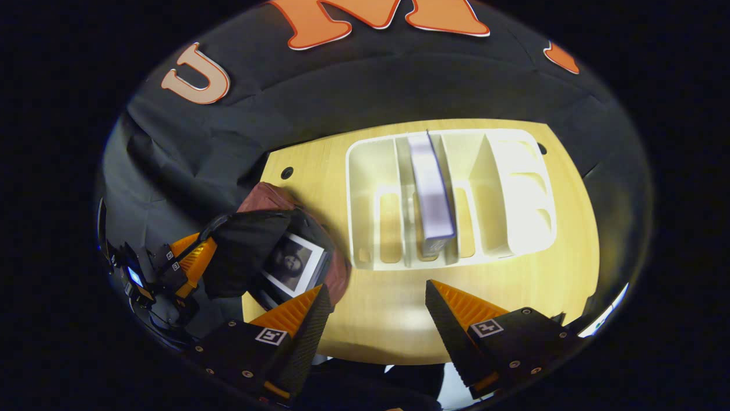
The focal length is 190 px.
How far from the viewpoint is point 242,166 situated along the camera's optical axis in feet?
2.007

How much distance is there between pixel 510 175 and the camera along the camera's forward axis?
0.236m

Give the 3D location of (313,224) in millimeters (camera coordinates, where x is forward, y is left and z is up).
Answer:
(436, 123, -52)

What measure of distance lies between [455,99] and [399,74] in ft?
0.599

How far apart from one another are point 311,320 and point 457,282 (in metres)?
0.341

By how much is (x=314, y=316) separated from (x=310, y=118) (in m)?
0.540

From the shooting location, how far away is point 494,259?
1.015ft

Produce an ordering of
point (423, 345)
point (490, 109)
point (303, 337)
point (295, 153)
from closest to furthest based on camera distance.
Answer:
point (303, 337)
point (423, 345)
point (490, 109)
point (295, 153)

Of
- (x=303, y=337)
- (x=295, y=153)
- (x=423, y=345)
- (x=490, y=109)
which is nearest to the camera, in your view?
(x=303, y=337)

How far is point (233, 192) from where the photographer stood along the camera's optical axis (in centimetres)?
63.9

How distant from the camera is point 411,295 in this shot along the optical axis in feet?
1.125

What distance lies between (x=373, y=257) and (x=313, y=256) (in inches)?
5.57

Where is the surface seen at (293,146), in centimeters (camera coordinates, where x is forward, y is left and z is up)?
(68.0, 28.6, 26.7)

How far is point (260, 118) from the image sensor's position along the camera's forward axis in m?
0.434

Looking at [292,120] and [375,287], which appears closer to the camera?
[375,287]

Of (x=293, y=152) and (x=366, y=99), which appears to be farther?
(x=293, y=152)

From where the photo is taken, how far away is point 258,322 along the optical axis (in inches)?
2.99

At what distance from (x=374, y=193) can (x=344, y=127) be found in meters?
0.288

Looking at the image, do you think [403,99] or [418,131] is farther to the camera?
[418,131]

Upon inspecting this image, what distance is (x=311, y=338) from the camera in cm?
8.1

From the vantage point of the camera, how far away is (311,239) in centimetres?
44.0

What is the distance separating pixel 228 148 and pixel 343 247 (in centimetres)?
60.0

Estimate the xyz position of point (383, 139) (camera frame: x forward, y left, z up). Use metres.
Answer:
(0.305, -0.032, 0.130)
